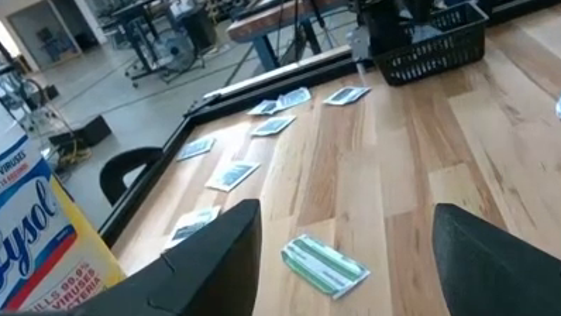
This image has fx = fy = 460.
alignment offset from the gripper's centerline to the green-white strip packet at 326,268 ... 2mm to the left, 159mm down
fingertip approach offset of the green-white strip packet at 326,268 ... 212mm
